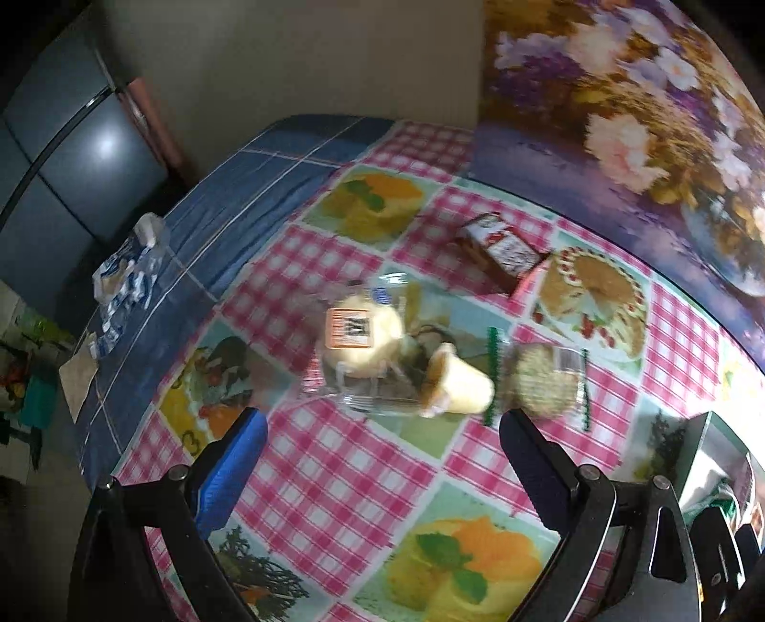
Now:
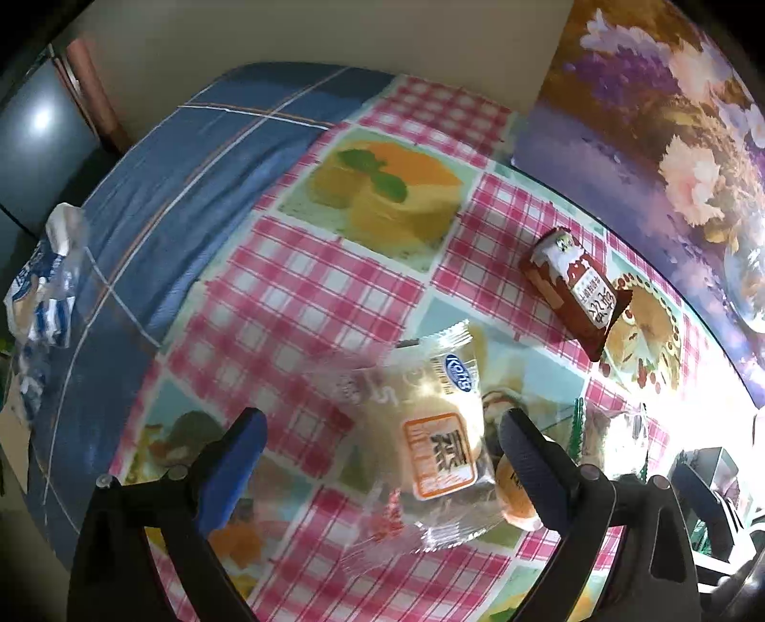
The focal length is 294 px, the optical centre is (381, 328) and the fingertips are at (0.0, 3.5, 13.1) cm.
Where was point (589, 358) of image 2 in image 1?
[520, 307]
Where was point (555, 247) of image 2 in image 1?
[478, 224]
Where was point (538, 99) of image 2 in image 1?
[478, 122]
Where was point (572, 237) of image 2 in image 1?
[497, 217]
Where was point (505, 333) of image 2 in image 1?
[439, 287]
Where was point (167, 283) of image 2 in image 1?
[226, 265]
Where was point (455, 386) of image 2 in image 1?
[374, 299]
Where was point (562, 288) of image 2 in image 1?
[481, 250]
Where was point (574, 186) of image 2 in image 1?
[521, 184]
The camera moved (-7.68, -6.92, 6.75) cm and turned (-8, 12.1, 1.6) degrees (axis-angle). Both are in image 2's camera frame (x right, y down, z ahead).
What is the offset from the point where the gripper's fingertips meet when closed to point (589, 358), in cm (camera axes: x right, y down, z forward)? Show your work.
Match in image 1: (520, 307)
Lens distortion: too large to triangulate
Estimated depth ≈ 14.5 cm
Right of the camera ≈ 12.6 cm
Down from the camera ≈ 1.8 cm
From the fingertips = (right, down, depth) - fingertips = (12.6, 1.8, 14.5) - (0.0, 3.5, 13.1) = (12.6, -1.7, 1.4) cm
If I closed now, would that point be between the fingertips? no
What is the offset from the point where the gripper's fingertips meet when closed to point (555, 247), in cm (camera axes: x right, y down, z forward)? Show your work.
Match in image 1: (478, 224)
Lens distortion: too large to triangulate
Estimated depth ≈ 15.2 cm
Right of the camera ≈ 10.7 cm
Down from the camera ≈ -5.0 cm
From the fingertips = (right, down, depth) - fingertips = (10.7, -5.0, 15.2) - (0.0, 3.5, 13.1) = (10.7, -8.5, 2.1) cm
If I closed now, would that point be between the fingertips? no
